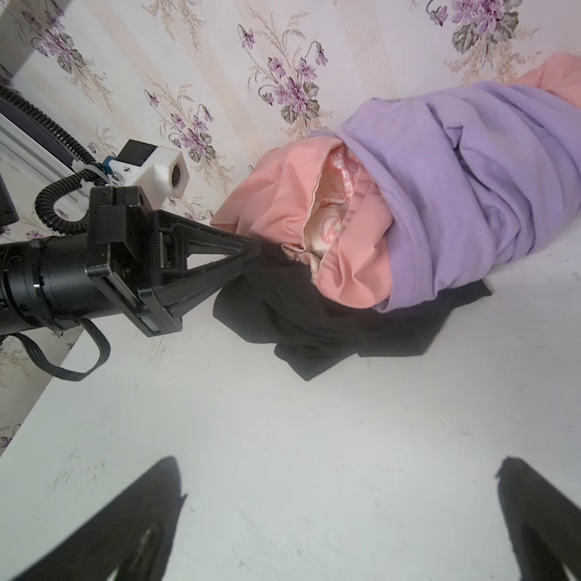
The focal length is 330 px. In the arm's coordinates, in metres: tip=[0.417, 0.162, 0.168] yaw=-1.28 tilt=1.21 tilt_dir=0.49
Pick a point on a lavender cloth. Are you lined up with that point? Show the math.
Lavender cloth: pixel (487, 160)
Going straight down, the gripper lands at: (454, 527)
Error right in the image ~ 0.089 m
Error up in the image ~ 0.193 m
Image right, in the arm's axes = (cos(yaw), sin(yaw)) = (cos(-1.28), sin(-1.28)) = (0.287, -0.958)
Image up, in the arm's axes = (-sin(yaw), cos(yaw)) = (0.958, 0.287)
Move = error right * image right + error up * image up = 0.089 * (0.287, -0.958) + 0.193 * (0.958, 0.287) = (0.210, -0.030) m
New position = tip + move = (0.417, 0.162) + (0.210, -0.030) = (0.627, 0.132) m
Length of the move = sqrt(0.210**2 + (-0.030)**2) = 0.212 m
Lined up (within 0.02 m)? 0.212 >= 0.02, so no
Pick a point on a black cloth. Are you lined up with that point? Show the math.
Black cloth: pixel (319, 331)
Going straight down, the gripper lands at: (454, 527)
Error right in the image ~ -0.070 m
Error up in the image ~ 0.128 m
Image right, in the arm's axes = (cos(yaw), sin(yaw)) = (cos(-1.28), sin(-1.28)) = (0.287, -0.958)
Image up, in the arm's axes = (-sin(yaw), cos(yaw)) = (0.958, 0.287)
Move = error right * image right + error up * image up = -0.070 * (0.287, -0.958) + 0.128 * (0.958, 0.287) = (0.103, 0.104) m
New position = tip + move = (0.417, 0.162) + (0.103, 0.104) = (0.520, 0.266) m
Length of the move = sqrt(0.103**2 + 0.104**2) = 0.146 m
Lined up (within 0.02 m)? 0.146 >= 0.02, so no
